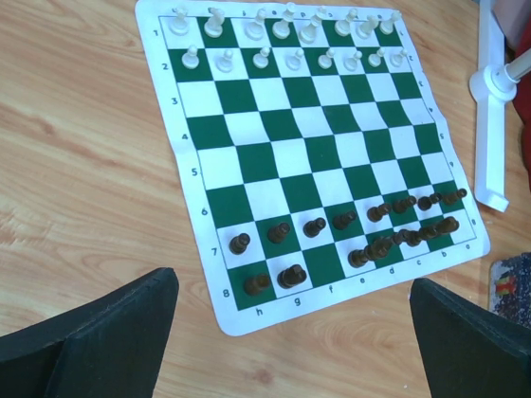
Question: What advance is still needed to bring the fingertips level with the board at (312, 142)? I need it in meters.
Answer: Still 0.261 m.

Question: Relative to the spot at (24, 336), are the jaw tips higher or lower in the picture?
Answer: In the picture, the jaw tips appear higher than the spot at (24, 336).

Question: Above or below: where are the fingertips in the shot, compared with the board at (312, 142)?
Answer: In the shot, the fingertips are below the board at (312, 142).

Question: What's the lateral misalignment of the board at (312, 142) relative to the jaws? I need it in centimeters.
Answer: About 1.5 cm to the right.

